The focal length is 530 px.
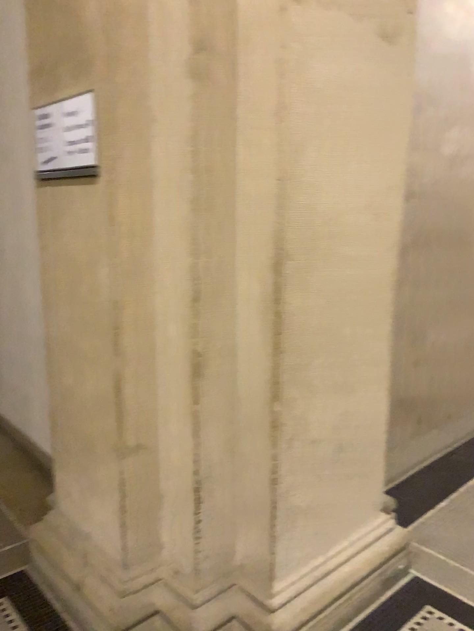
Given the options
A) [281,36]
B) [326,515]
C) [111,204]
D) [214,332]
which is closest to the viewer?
[281,36]

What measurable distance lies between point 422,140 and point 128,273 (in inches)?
69.1

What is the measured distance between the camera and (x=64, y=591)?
1.98 meters

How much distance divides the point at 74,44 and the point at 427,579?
2.34m

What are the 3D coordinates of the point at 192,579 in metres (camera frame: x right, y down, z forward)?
(-0.15, 0.89, 1.76)

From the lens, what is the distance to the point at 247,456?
5.67 ft

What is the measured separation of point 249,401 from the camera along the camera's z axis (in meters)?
1.68

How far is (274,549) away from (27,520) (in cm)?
141

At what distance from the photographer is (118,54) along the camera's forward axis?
4.92 feet

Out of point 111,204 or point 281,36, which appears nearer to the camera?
point 281,36

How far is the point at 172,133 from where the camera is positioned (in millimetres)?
1519

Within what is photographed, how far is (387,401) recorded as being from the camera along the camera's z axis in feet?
7.27

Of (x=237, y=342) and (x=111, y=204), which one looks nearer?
(x=111, y=204)

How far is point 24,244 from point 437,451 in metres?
2.67

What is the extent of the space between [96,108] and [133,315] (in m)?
0.62

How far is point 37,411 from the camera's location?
2.99m

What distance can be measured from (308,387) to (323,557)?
683 mm

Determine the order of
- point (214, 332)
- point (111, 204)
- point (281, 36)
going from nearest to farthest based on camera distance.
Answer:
point (281, 36) < point (111, 204) < point (214, 332)

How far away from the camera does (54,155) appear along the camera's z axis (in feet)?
5.73

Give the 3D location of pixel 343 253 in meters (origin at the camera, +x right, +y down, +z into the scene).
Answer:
(0.35, -0.20, 1.75)

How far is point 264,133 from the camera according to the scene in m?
1.50

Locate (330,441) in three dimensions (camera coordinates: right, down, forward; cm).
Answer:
(33, 45, 187)

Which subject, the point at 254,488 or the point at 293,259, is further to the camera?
the point at 254,488
